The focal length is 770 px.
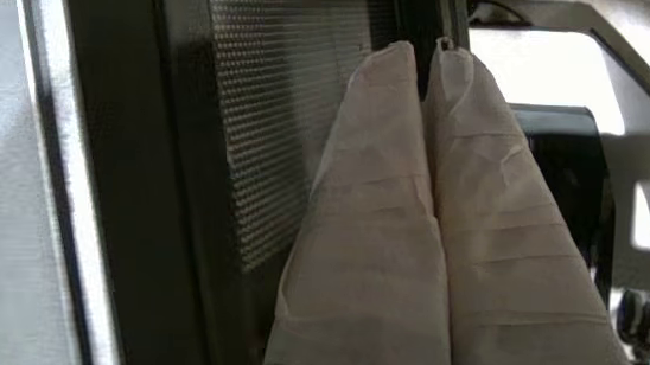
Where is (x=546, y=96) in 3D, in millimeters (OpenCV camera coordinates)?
(261, -103, 904)

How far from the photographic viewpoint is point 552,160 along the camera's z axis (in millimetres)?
925

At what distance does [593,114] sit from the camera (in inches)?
35.18

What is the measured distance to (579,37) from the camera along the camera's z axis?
2.872ft

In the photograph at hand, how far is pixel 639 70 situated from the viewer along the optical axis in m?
0.932

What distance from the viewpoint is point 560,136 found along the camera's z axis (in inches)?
35.84

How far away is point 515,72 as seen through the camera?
912 millimetres

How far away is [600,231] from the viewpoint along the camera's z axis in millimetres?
928

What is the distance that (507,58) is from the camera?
910mm

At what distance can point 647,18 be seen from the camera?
1076 mm
